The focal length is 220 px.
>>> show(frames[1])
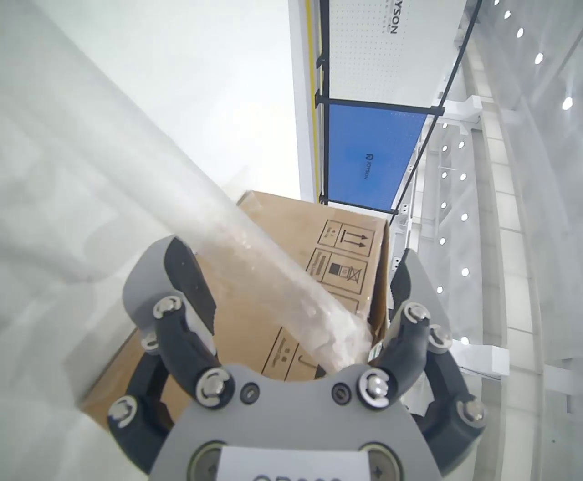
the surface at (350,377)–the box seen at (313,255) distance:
13.2 centimeters.
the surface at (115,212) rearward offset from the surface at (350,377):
6.3 centimeters.
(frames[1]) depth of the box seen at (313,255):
19.4 centimeters.
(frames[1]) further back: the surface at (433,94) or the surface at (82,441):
The surface at (433,94).
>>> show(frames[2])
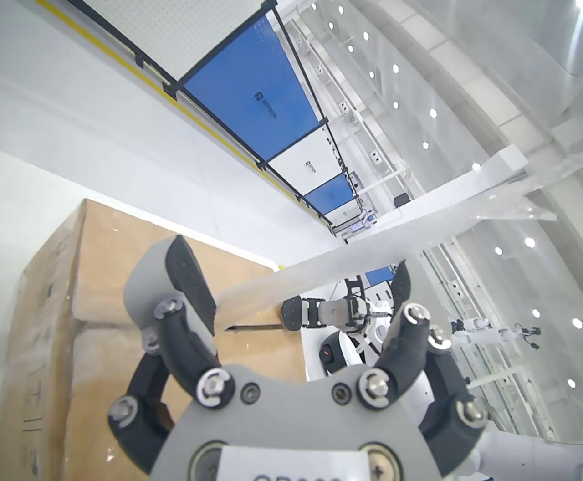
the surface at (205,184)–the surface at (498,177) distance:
730.0 centimeters.
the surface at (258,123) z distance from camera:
251.5 centimeters.
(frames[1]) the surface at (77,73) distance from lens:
9.2 centimeters.
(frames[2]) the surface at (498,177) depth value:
552.4 centimeters.
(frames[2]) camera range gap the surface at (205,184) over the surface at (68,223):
154.2 centimeters.
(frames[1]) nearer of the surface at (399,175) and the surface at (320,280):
The surface at (320,280).
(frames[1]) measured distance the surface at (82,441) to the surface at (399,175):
287.5 centimeters.
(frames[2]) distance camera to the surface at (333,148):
335.8 centimeters.
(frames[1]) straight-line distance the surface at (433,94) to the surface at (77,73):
236.9 centimeters.
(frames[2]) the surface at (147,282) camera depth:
7.5 centimeters.
